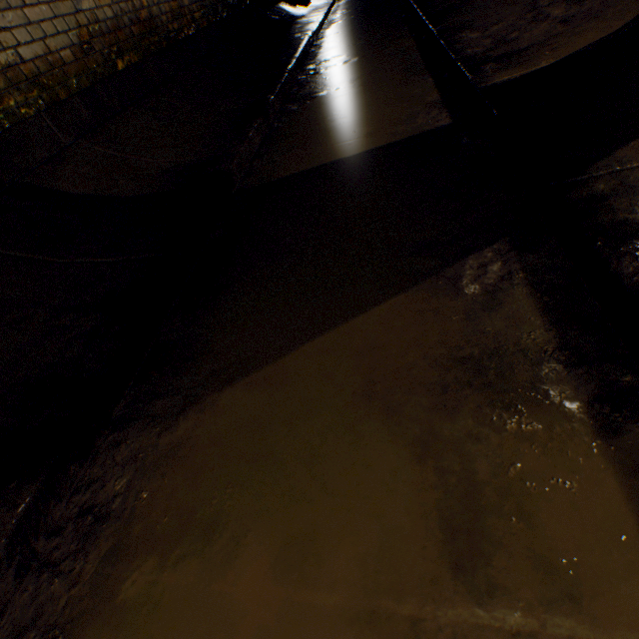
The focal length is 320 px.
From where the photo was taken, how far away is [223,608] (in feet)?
2.39

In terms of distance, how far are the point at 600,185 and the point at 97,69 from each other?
4.07 meters

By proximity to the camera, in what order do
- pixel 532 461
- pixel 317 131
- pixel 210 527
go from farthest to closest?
pixel 317 131 → pixel 210 527 → pixel 532 461

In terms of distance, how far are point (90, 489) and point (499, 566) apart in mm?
1158

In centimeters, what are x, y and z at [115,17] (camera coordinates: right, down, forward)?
(-209, -310, 328)

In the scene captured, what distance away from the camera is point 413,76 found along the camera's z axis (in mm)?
2910

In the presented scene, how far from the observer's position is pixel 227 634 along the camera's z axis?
2.28 feet

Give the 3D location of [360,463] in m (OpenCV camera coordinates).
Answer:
(0.11, 0.38, 0.85)

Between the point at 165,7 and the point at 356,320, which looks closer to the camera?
the point at 356,320

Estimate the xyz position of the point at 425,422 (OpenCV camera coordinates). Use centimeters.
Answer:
(29, 28, 88)

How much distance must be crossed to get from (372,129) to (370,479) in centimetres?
238

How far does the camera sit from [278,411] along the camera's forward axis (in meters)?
1.02

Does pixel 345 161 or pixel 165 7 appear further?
pixel 165 7

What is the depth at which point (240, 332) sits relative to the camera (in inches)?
51.4

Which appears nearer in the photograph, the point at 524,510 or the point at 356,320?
the point at 524,510

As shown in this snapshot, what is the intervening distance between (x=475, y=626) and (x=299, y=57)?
19.1ft

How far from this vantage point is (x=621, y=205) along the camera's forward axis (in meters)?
1.03

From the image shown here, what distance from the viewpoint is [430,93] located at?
251 cm

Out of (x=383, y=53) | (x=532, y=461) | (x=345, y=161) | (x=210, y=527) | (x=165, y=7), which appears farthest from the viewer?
(x=165, y=7)

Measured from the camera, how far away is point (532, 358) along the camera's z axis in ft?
3.00

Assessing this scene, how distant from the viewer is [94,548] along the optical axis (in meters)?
0.89

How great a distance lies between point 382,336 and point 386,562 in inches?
24.6

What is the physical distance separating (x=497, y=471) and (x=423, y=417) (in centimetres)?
21
